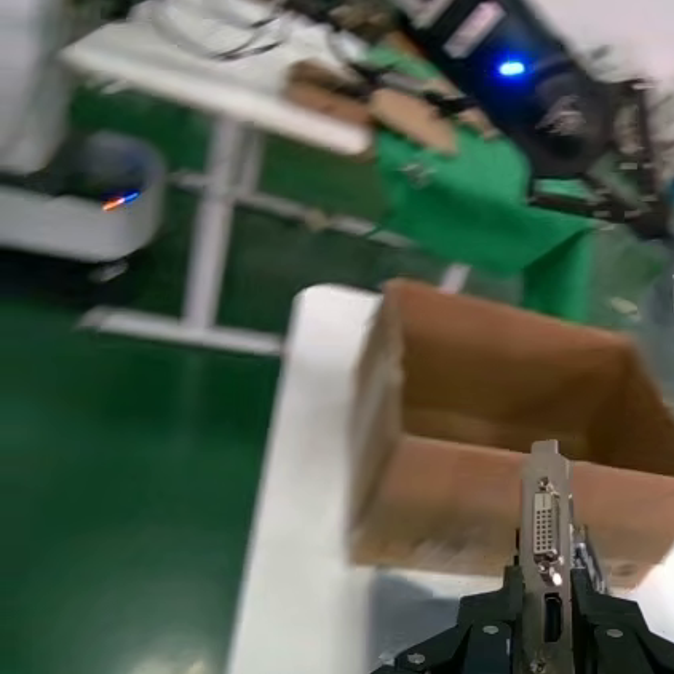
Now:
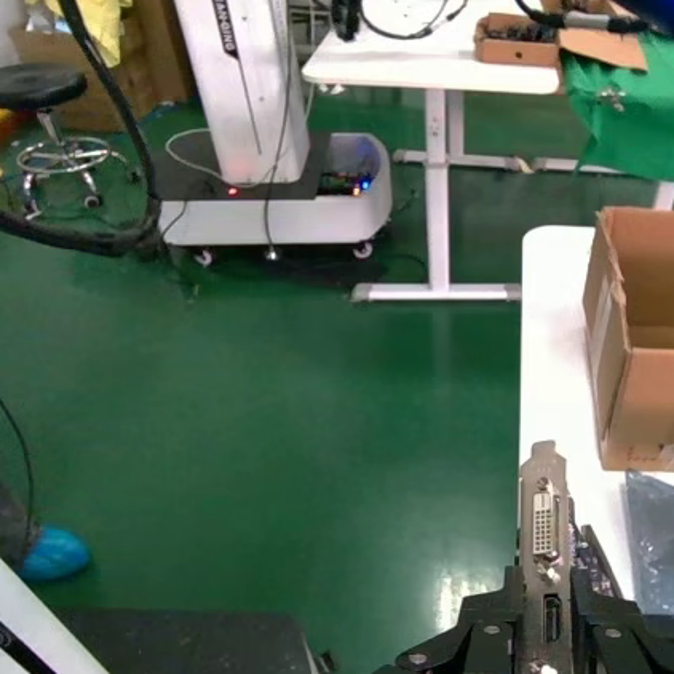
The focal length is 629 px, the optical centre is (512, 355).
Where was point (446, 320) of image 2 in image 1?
[199, 365]
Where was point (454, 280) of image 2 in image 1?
[213, 323]
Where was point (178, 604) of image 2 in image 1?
out of view
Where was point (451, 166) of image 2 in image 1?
[236, 204]
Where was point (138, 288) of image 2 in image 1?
out of view
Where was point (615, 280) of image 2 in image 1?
[394, 355]
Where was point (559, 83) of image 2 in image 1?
[366, 146]
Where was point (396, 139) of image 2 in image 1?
[177, 159]
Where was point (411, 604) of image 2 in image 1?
out of view
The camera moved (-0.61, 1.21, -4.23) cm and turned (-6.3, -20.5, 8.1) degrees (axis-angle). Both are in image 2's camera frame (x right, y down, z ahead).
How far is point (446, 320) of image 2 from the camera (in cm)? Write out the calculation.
In image 1: (199, 365)
Lens distortion: small
Without the rotation = (199, 365) rotated by (6.3, 20.5, -8.1) degrees = (445, 322)
Shift in y = 322 − 320 = 2 px, too small to triangulate
Estimated depth ≈ 191.4 cm
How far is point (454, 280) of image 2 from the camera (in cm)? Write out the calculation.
In image 1: (213, 323)
Lens distortion: small
Without the rotation = (213, 323) rotated by (6.3, 20.5, -8.1) degrees = (450, 283)
Shift in x = 450 − 454 = -4 px, too small to triangulate
Estimated depth ≈ 209.0 cm
